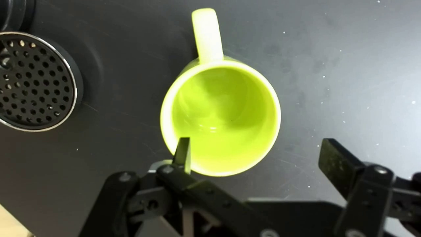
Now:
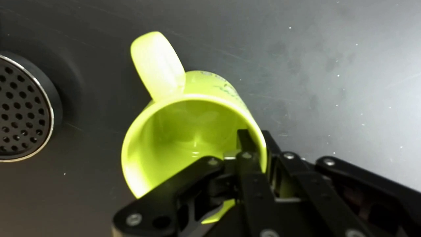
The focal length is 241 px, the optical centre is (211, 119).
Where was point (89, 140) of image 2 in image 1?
[102, 120]
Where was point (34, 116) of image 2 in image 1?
[60, 93]
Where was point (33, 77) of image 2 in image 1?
[63, 58]
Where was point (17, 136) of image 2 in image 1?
[42, 109]
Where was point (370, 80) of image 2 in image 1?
[351, 82]
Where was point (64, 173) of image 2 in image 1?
[76, 149]
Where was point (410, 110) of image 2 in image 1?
[385, 111]
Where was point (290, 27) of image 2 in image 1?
[284, 32]
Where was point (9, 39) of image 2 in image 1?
[42, 26]
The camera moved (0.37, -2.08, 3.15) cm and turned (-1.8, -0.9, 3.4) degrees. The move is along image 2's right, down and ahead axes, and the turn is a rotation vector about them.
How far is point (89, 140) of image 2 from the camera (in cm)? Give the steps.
In image 1: (102, 120)
Lens distortion: small
Corrected for the turn = (102, 120) rotated by (1.8, 0.9, -3.4) degrees = (107, 119)
Parallax in y = 119 - 140 = -21 px
Pixels from centre = 119 - 119 = 0 px
Depth = (focal length * move down - pixels from centre * move ahead) / parallax = (241 * (-2.08) - 0 * 3.15) / (-21) = (-501.28 - 0) / (-21) = -501.28 / (-21) = 23.9 cm
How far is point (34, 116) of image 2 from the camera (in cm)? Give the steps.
In image 1: (60, 93)
Lens distortion: small
Corrected for the turn = (60, 93) rotated by (1.8, 0.9, -3.4) degrees = (63, 94)
Parallax in x = 63 - 34 = 29 px
Pixels from centre = 63 - 211 = -148 px
Depth = (focal length * move right - pixels from centre * move ahead) / parallax = (241 * 0.37 - (-148) * 3.15) / 29 = (89.17 - (-466.2)) / 29 = 555.37 / 29 = 19.2 cm
